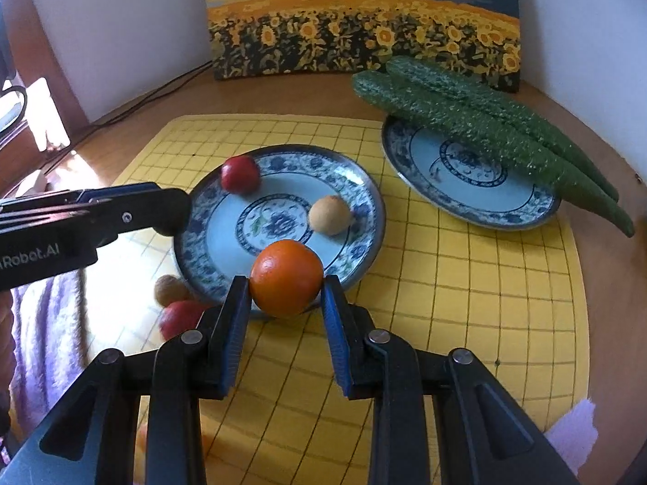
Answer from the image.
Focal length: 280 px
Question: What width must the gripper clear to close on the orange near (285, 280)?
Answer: 2.9cm

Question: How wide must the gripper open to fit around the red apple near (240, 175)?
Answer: 3.0cm

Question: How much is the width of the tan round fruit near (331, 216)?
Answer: 2.7cm

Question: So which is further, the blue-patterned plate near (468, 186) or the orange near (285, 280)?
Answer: the blue-patterned plate

